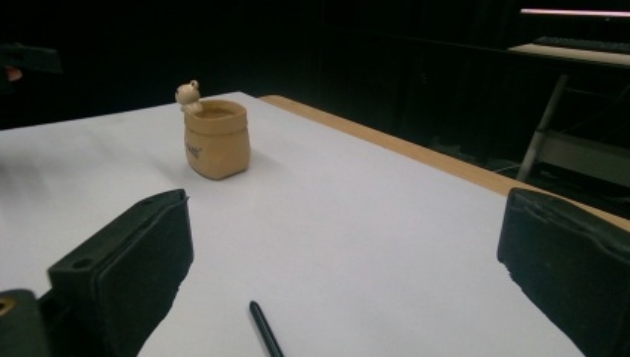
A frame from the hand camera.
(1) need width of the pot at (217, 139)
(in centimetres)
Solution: Approx. 7.2 cm.
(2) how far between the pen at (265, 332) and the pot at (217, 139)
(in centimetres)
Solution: Approx. 22.7 cm.
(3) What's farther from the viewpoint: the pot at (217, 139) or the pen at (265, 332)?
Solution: The pot.
